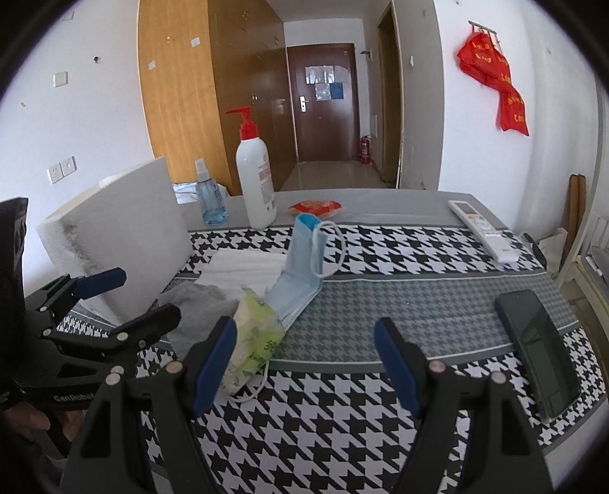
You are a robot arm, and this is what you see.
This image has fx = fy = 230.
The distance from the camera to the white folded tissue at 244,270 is 28.2 centimetres.
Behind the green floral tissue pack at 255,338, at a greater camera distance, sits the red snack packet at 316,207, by 20.3 centimetres.
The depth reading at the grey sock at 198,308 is 20.6 centimetres.
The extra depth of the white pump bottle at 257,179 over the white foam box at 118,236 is 13.5 centimetres.
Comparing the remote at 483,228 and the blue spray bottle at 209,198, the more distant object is the blue spray bottle.
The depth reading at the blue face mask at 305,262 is 23.0 centimetres.
